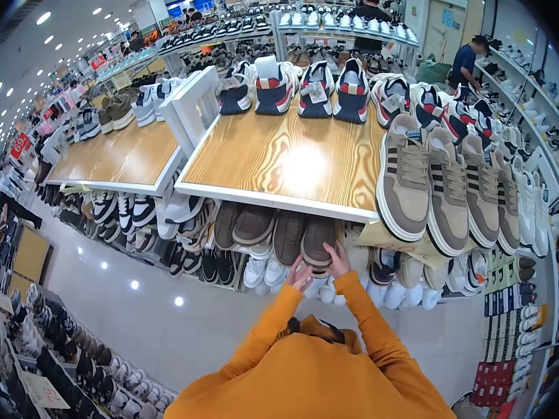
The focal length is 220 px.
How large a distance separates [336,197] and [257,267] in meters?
0.687

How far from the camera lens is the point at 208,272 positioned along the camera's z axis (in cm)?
106.3

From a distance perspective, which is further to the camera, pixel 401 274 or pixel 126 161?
pixel 401 274

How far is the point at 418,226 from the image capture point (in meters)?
0.311

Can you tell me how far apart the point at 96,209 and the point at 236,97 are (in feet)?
2.571

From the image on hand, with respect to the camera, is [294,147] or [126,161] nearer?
[294,147]

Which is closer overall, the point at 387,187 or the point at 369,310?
the point at 387,187

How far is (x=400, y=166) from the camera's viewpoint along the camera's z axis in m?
0.342

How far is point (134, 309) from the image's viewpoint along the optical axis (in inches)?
82.14

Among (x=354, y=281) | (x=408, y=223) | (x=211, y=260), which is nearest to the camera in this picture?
(x=408, y=223)

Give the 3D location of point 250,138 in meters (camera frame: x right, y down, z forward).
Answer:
(-0.072, -0.181, 0.520)

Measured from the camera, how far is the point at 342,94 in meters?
0.485

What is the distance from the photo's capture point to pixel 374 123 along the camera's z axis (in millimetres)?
510

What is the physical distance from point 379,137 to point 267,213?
39.5 centimetres

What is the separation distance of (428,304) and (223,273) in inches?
43.05

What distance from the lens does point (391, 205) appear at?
34.3 cm

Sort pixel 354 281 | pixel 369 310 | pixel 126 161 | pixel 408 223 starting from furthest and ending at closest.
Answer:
pixel 126 161, pixel 354 281, pixel 369 310, pixel 408 223

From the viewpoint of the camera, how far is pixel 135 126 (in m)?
0.656

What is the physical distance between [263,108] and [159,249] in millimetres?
939

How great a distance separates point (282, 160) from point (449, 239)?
0.384 metres

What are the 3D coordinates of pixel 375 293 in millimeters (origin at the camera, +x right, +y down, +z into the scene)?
(472, 405, 911)

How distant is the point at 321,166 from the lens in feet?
1.486

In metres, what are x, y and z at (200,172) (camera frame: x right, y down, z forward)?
(-0.187, -0.090, 0.481)
